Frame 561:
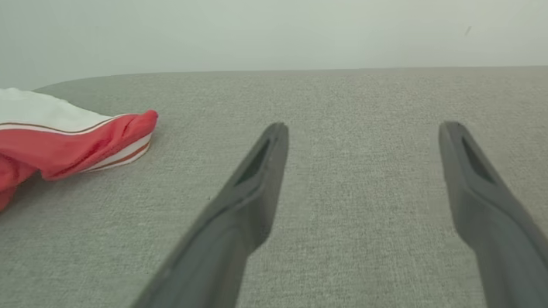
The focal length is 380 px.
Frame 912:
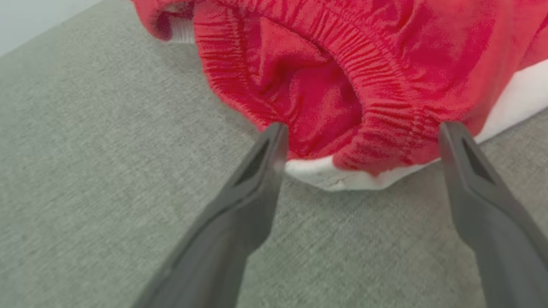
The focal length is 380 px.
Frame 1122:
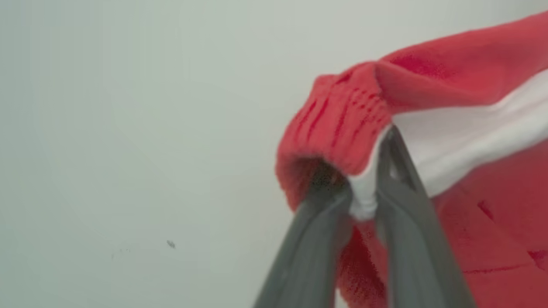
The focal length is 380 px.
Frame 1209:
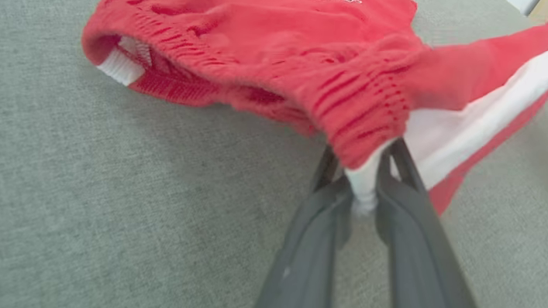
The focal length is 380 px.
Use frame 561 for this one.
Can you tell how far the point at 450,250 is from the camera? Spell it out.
Eight inches.

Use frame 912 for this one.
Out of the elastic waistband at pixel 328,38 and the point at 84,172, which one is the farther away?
The point at 84,172.

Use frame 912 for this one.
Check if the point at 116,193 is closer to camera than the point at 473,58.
No.

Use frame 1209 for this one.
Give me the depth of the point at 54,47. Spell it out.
Nine inches.

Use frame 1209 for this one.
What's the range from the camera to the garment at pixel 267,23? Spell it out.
Ten inches.

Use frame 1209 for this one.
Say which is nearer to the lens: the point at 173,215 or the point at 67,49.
The point at 173,215.

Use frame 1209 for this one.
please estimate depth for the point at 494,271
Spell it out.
Nine inches.

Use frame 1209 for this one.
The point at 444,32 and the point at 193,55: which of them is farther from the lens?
The point at 444,32.

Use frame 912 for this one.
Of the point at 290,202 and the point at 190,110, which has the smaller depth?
The point at 290,202.

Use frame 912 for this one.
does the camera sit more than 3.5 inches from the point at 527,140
Yes.

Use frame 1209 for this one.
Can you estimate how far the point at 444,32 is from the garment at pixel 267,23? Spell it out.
Ten inches.

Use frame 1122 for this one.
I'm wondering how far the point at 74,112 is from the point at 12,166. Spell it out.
Two inches.

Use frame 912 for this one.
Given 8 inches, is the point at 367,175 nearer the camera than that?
Yes.

